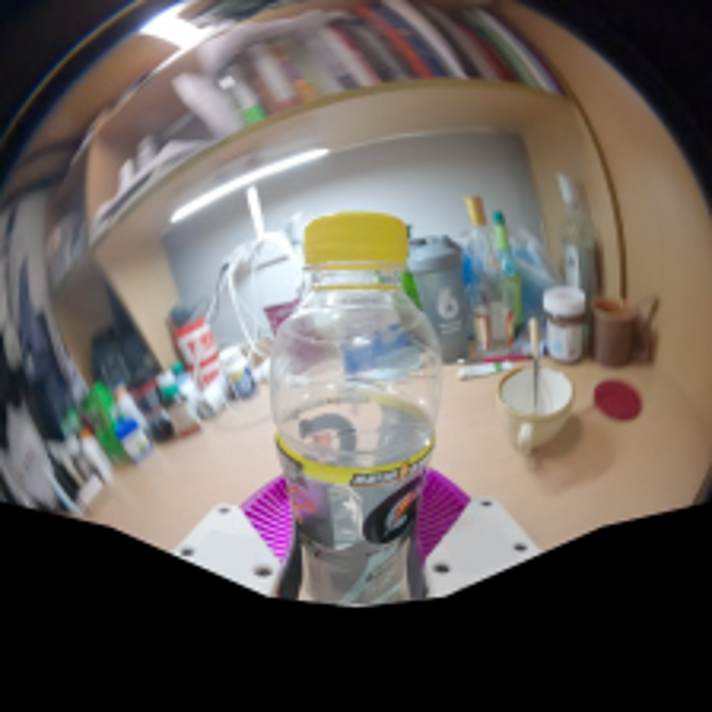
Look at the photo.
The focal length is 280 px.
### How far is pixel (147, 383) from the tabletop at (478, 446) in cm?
~69.3 centimetres

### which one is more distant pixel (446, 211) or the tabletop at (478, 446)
pixel (446, 211)

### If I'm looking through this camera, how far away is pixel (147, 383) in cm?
~52.6 centimetres

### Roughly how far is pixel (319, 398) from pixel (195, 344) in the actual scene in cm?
~65.0 centimetres

